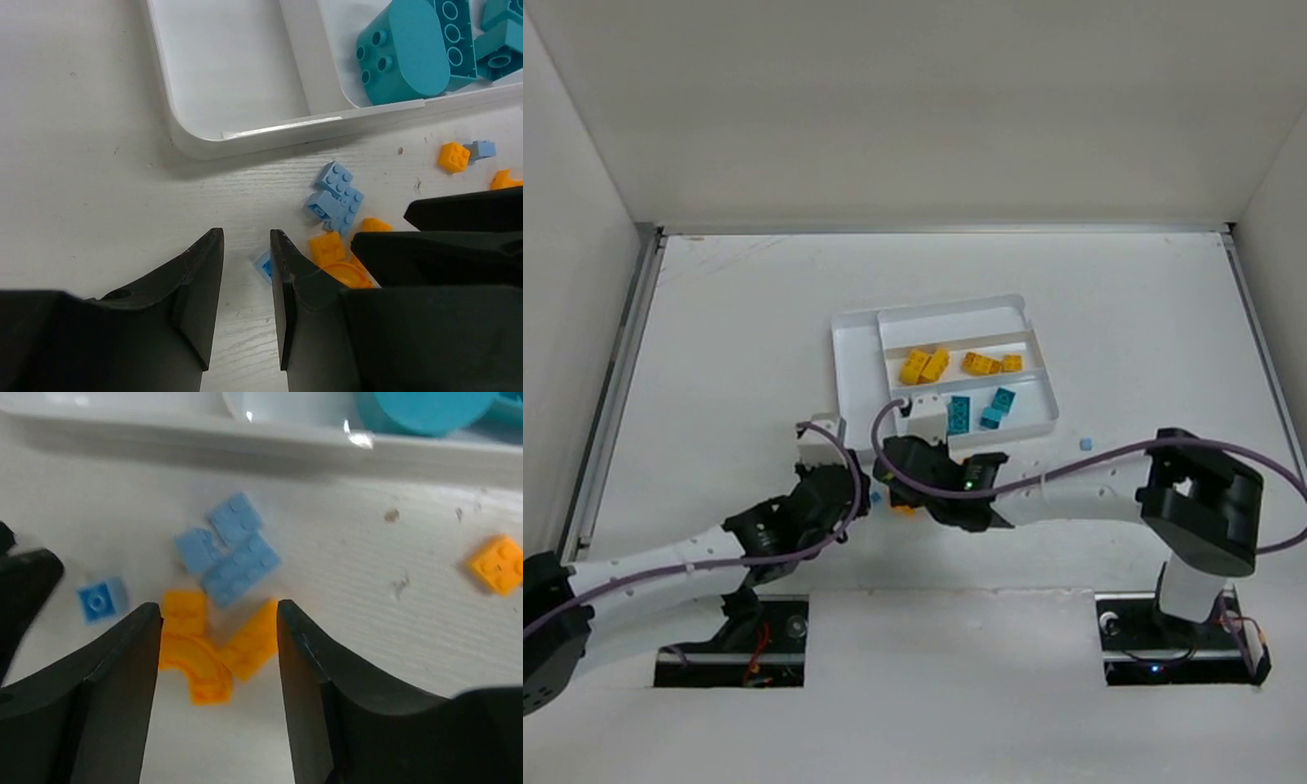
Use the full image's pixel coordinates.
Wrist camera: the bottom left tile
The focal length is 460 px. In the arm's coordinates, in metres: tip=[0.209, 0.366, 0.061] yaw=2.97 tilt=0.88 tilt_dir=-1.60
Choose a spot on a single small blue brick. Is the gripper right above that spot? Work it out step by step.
Single small blue brick: pixel (100, 600)
Spot straight below the gripper: (234, 599)
Offset right in the picture ≈ -0.055 m
Offset up in the picture ≈ 0.000 m
Picture right, in the arm's axes = (cos(yaw), sin(yaw)) = (cos(2.97), sin(2.97)) = (-0.985, 0.171)
Picture up, in the arm's axes = (-sin(yaw), cos(yaw)) = (-0.171, -0.985)
Move = offset right × picture right + offset up × picture up = -0.055 × (-0.985, 0.171) + 0.000 × (-0.171, -0.985) = (0.054, -0.009) m
New position = tip + move = (0.209, 0.366) + (0.054, -0.009) = (0.263, 0.357) m
Length of the move = √(0.054² + (-0.009)²) = 0.055 m
Lined up (within 0.02 m)? 0.055 ≥ 0.02, so no
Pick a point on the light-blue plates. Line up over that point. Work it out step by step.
Light-blue plates: pixel (231, 554)
Spot straight below the gripper: (234, 599)
Offset right in the picture ≈ -0.001 m
Offset up in the picture ≈ 0.018 m
Picture right, in the arm's axes = (cos(yaw), sin(yaw)) = (cos(2.97), sin(2.97)) = (-0.985, 0.171)
Picture up, in the arm's axes = (-sin(yaw), cos(yaw)) = (-0.171, -0.985)
Move = offset right × picture right + offset up × picture up = -0.001 × (-0.985, 0.171) + 0.018 × (-0.171, -0.985) = (-0.002, -0.018) m
New position = tip + move = (0.209, 0.366) + (-0.002, -0.018) = (0.207, 0.348) m
Length of the move = √((-0.002)² + (-0.018)²) = 0.018 m
Already lined up (within 0.02 m)? 0.018 < 0.02, so yes
